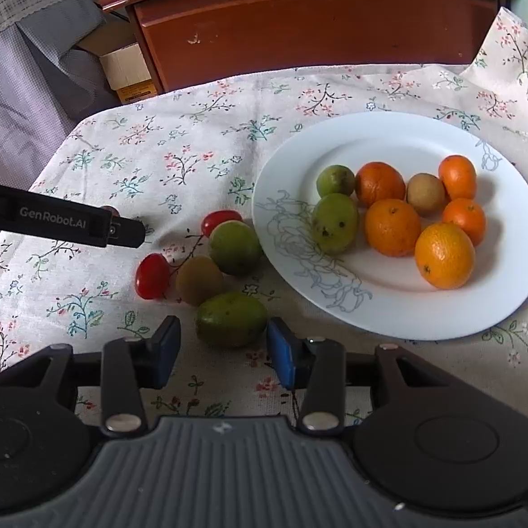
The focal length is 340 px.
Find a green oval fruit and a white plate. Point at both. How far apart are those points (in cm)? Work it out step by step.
Green oval fruit: pixel (334, 218), depth ≈ 17.6 cm
White plate: pixel (377, 293), depth ≈ 15.9 cm
Difference across the image ≈ 4.4 cm
Depth difference = 17.6 − 15.9 = 1.7 cm
Distance = √(difference across the image² + depth difference²) = √(4.4² + 1.7²) = 4.7 cm
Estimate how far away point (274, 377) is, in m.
0.155
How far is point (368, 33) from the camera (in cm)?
29.3
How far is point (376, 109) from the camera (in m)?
0.277
